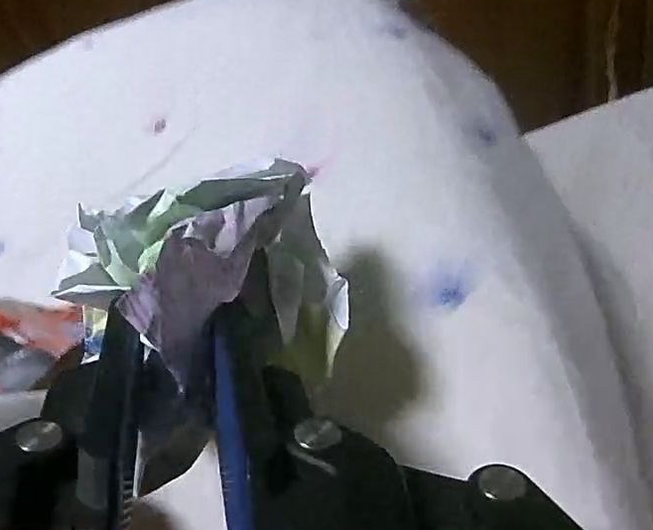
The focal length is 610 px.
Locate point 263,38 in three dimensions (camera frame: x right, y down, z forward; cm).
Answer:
(-3.0, -11.5, 29.6)

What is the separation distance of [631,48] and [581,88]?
99mm

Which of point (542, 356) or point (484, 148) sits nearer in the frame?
point (542, 356)

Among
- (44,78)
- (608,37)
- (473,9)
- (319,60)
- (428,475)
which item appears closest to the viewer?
(428,475)

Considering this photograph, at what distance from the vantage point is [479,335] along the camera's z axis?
181mm

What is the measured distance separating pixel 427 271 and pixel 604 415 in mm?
75

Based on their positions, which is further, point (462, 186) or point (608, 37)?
point (608, 37)

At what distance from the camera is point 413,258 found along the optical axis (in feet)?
0.658

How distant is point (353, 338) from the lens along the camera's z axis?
0.191 m

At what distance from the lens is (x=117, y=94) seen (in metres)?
0.305

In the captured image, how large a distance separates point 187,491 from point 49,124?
231mm

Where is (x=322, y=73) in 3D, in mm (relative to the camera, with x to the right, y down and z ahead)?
(0, -85, 267)

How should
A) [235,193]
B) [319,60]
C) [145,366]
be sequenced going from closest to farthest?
[145,366] → [235,193] → [319,60]

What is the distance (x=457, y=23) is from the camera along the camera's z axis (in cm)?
74.0

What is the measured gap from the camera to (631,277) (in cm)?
40.7

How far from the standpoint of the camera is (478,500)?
0.255 ft

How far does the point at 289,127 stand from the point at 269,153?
15 mm

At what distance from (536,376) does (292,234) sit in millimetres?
87

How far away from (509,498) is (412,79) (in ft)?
0.673

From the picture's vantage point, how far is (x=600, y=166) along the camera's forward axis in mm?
467

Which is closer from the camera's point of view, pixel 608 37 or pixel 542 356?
pixel 542 356

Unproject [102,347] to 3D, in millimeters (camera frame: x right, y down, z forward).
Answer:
(-38, 15, 100)

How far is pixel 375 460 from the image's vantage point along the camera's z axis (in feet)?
0.273
